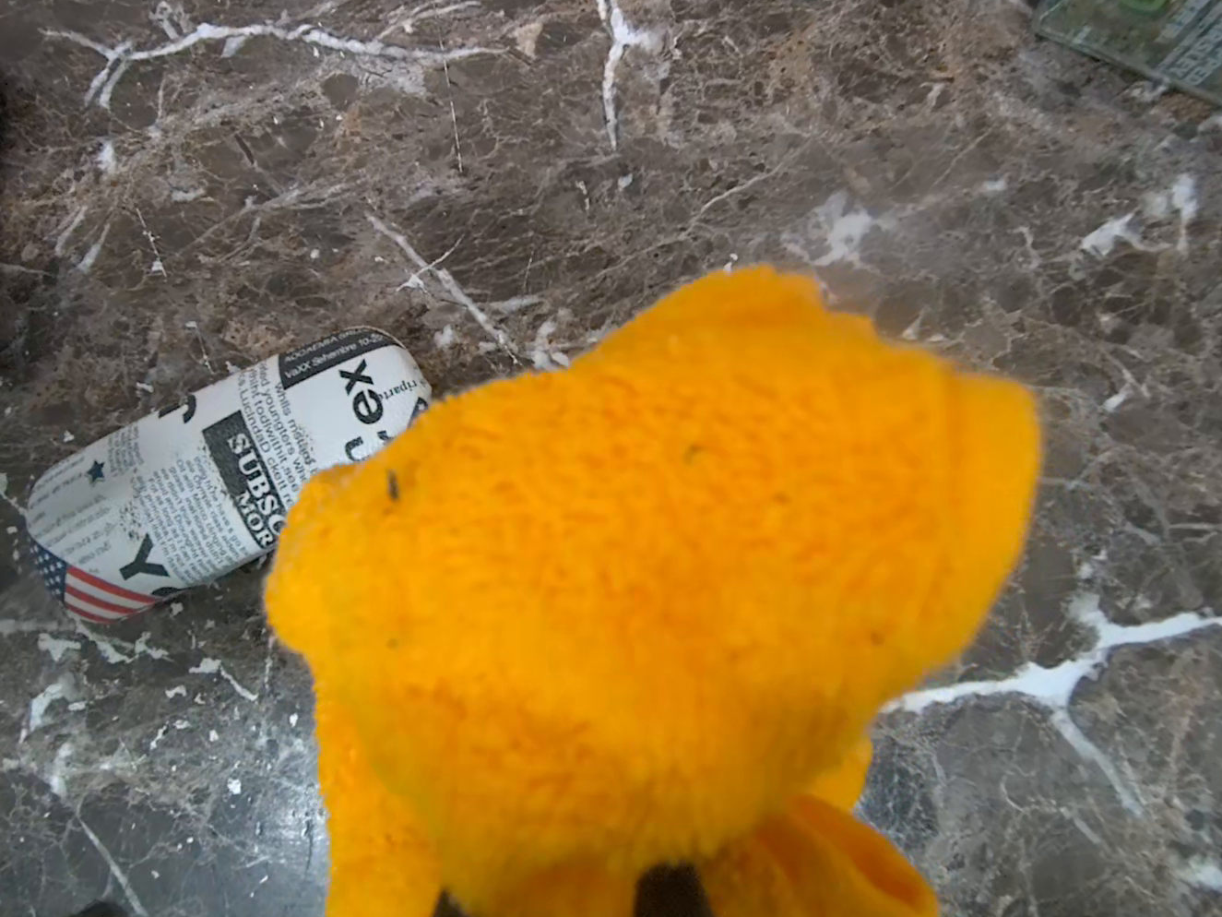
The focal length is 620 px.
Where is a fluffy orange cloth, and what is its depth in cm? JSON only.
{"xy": [609, 606], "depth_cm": 6.5}
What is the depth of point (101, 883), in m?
0.24
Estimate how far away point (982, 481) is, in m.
0.07
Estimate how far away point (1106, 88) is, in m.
0.23
